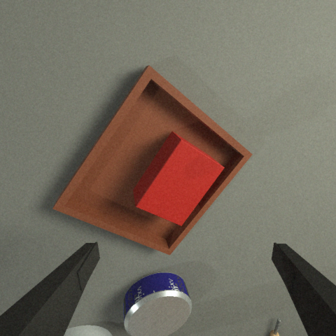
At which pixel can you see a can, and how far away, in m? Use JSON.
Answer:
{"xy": [156, 305], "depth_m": 0.247}

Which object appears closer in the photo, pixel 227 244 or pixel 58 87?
pixel 58 87

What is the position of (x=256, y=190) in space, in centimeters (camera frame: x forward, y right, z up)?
(26.1, 11.3, -2.9)

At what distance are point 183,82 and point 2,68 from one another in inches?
5.48

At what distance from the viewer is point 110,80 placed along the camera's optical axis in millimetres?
179

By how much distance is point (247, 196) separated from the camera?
26.1 centimetres

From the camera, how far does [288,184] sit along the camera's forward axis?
0.27 m

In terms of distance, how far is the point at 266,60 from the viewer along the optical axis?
201 mm

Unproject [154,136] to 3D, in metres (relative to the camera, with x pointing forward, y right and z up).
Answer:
(0.203, -0.012, 0.031)

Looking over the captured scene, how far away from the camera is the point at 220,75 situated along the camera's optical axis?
197mm

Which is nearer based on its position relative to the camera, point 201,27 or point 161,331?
point 201,27

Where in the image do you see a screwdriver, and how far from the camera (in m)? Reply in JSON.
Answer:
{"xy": [274, 331], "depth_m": 0.395}

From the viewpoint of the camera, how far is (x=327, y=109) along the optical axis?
9.40 inches

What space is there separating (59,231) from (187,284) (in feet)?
0.61

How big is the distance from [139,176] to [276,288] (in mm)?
329

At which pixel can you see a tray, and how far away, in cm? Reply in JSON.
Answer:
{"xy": [135, 155], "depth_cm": 20.6}

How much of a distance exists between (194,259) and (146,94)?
0.22m

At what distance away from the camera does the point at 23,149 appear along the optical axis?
0.19m

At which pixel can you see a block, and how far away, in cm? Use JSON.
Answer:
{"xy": [175, 180], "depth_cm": 18.8}

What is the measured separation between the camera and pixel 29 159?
0.19 metres

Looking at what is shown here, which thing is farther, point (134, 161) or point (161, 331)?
point (161, 331)
